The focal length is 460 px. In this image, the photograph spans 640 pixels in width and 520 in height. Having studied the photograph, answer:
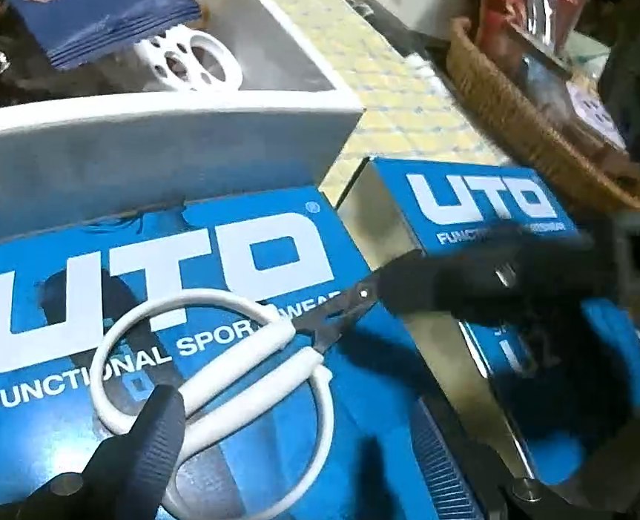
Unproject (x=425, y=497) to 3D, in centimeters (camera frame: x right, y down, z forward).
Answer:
(3.7, 8.0, 13.8)

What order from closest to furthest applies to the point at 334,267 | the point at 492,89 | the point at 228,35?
the point at 334,267
the point at 228,35
the point at 492,89

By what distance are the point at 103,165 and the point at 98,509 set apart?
11.1 cm

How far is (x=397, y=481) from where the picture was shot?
0.138 metres

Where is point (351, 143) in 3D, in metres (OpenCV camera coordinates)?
(0.024, -0.089, 0.344)

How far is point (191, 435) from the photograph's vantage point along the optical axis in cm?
11.9

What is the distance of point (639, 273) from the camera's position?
0.085 m

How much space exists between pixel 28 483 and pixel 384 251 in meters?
0.196

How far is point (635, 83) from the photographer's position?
14.6 centimetres

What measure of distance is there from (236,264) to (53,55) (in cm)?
10.0

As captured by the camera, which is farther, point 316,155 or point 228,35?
point 228,35

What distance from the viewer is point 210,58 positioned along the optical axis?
9.62 inches

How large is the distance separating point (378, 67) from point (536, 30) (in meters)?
0.252

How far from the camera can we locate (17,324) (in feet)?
0.392

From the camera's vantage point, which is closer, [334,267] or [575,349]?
[334,267]

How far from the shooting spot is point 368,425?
0.146 meters

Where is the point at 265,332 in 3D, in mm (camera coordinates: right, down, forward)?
(-18, 23, 146)

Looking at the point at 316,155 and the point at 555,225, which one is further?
the point at 555,225

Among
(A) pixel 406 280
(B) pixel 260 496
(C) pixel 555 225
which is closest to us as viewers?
(B) pixel 260 496

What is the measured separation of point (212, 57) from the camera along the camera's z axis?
244 mm

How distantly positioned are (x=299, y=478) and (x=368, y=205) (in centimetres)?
15.7

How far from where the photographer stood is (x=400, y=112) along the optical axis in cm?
40.6

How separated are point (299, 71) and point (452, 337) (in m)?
0.142
